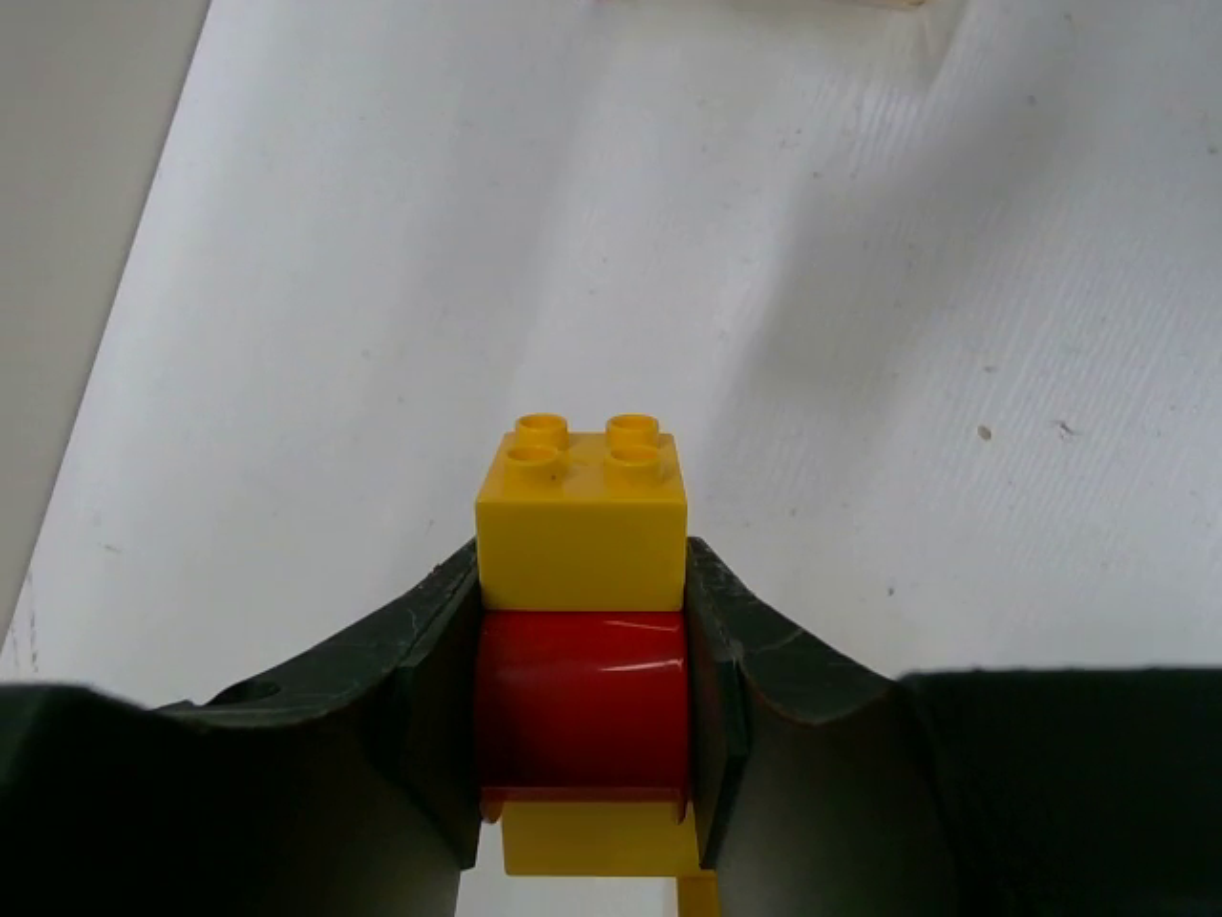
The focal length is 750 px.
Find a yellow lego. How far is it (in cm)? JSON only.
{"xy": [579, 511], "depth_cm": 10.9}
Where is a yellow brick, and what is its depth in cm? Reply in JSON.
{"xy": [548, 839], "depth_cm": 12.3}
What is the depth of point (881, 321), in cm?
29.8
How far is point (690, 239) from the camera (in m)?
0.33
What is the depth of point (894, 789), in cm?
3.8
